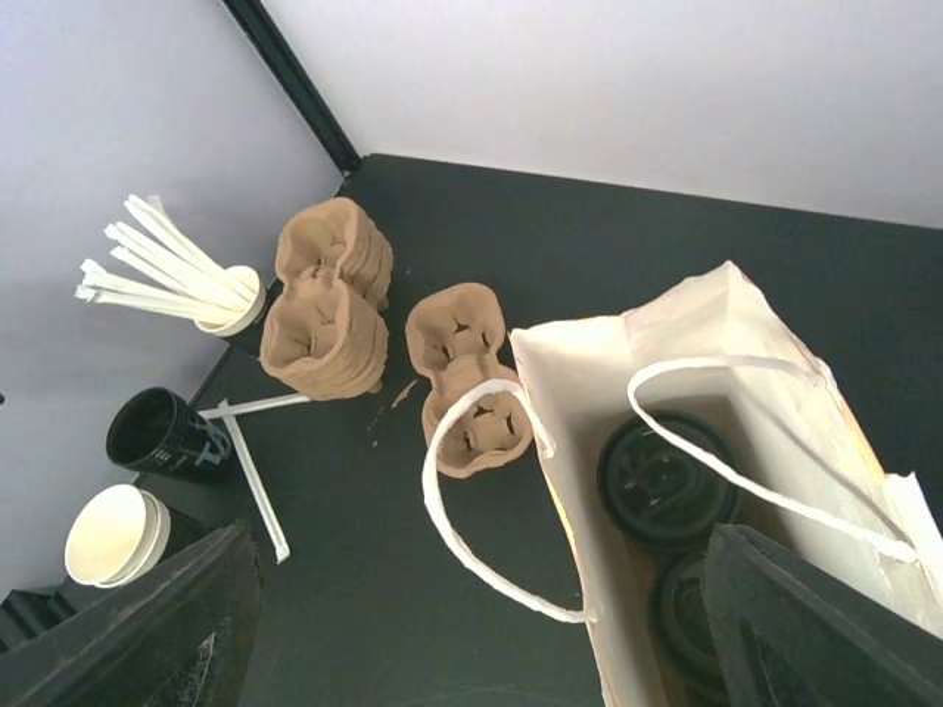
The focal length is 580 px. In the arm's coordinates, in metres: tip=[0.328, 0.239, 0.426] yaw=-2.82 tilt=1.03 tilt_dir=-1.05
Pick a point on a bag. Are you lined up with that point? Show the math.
Bag: at (643, 349)
Spot straight below the gripper: (603, 640)
Error right in the image ≈ 0.033 m
Error up in the image ≈ 0.145 m
Image right, in the arm's axes = (cos(yaw), sin(yaw)) = (cos(-2.82), sin(-2.82)) = (-0.949, -0.316)
Image up, in the arm's axes = (-sin(yaw), cos(yaw)) = (0.316, -0.949)
Move = error right * image right + error up * image up = 0.033 * (-0.949, -0.316) + 0.145 * (0.316, -0.949) = (0.015, -0.148) m
Goal = tip + move = (0.328, 0.239) + (0.015, -0.148) = (0.343, 0.091) m
Distance to move = sqrt(0.015^2 + (-0.148)^2) = 0.149 m
Lined up (within 0.02 m)? 0.149 >= 0.02, so no
